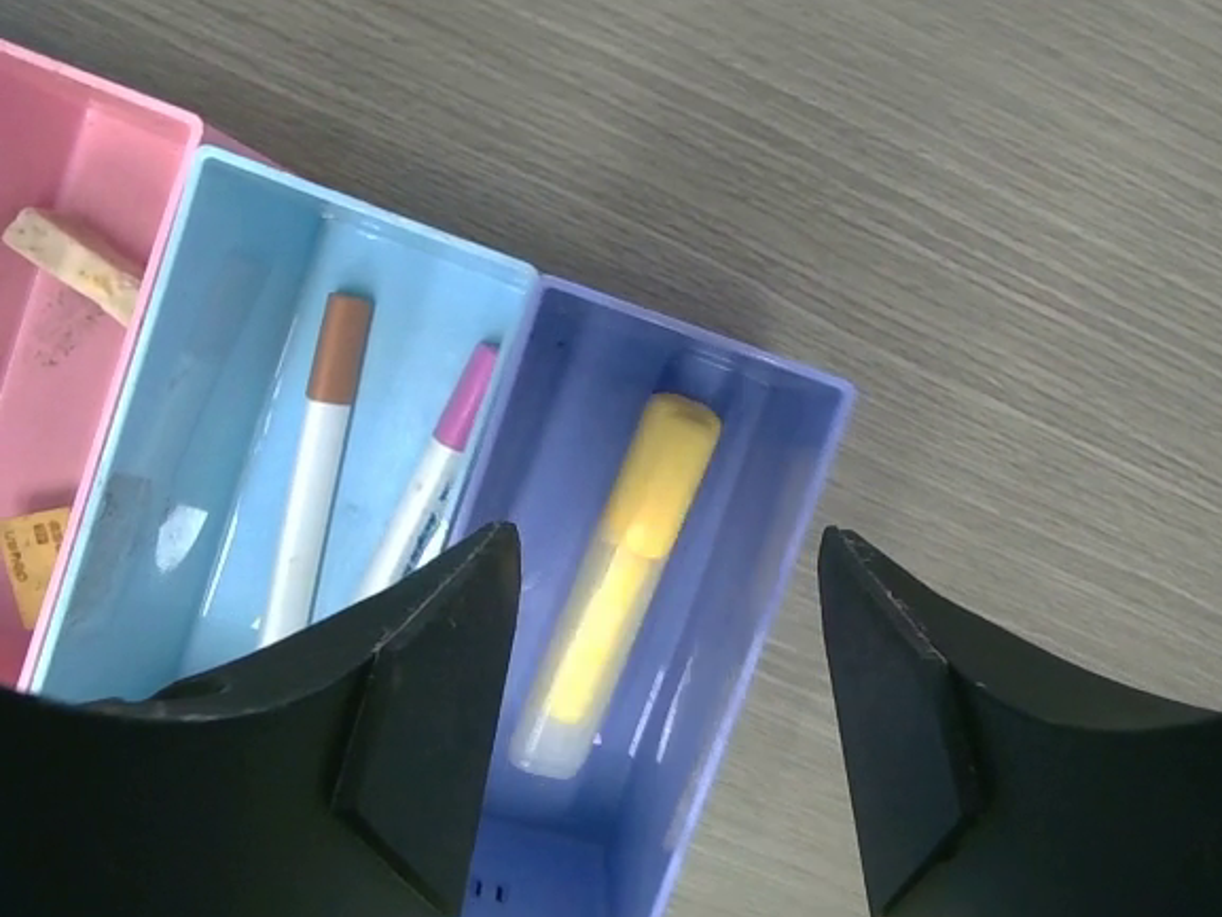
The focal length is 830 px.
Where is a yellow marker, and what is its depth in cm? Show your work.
Position in the image: (621, 583)
Edge pixels: (537, 773), (691, 401)
Apparent size = √((691 − 537)² + (773 − 401)²) = 403 px
Real size ≈ 12.0 cm
Distance from the camera = focal length × real size / apparent size = 830 × 12.0 / 403 = 24.7 cm
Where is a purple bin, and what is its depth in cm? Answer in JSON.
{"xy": [784, 488], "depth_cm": 20.4}
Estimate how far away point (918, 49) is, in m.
0.24
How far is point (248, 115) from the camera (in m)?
0.23
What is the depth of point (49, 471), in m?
0.24
